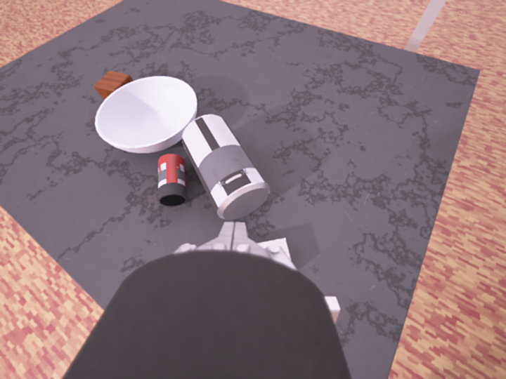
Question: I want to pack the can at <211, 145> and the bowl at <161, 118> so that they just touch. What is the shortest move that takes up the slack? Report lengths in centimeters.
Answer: Approximately 1.1 cm

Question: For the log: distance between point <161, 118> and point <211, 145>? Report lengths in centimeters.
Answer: Approximately 16.7 cm

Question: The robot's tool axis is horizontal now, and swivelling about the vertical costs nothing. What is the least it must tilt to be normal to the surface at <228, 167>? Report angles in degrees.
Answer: Approximately 87°

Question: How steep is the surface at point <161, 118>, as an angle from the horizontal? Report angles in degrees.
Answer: Approximately 1°

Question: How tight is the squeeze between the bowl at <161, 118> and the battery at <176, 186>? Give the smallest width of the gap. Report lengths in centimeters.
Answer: Approximately 1.3 cm

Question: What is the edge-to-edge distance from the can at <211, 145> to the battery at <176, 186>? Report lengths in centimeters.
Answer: Approximately 1.0 cm

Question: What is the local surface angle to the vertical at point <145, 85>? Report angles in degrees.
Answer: Approximately 18°

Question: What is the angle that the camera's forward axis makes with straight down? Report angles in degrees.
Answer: Approximately 28°

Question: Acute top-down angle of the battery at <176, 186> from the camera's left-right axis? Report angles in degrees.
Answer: Approximately 78°

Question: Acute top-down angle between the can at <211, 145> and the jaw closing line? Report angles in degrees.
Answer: Approximately 61°

